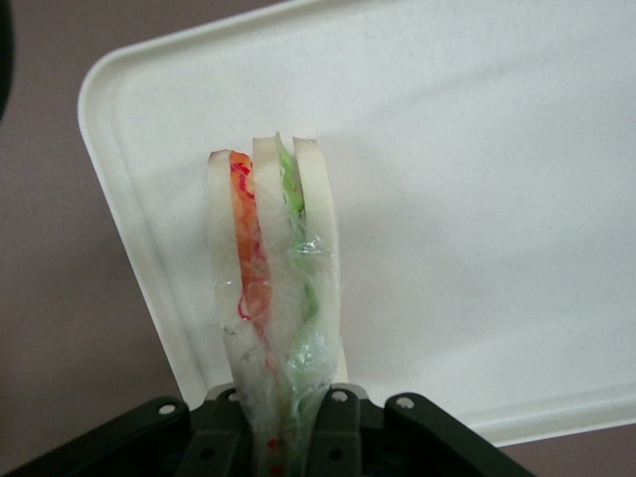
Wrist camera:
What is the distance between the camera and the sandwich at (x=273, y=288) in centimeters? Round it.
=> 13 centimeters.
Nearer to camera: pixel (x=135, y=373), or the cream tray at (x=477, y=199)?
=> The cream tray at (x=477, y=199).
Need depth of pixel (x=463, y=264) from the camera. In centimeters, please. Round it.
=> 22 centimeters.
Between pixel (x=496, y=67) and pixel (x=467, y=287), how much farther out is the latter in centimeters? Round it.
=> 3 centimeters.
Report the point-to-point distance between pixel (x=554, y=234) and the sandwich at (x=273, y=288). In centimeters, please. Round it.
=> 17 centimeters.
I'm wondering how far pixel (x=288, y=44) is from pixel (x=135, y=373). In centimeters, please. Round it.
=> 21 centimeters.
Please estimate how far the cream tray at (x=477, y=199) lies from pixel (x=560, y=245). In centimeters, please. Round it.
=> 6 centimeters.
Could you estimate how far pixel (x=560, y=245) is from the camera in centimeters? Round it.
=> 21 centimeters.
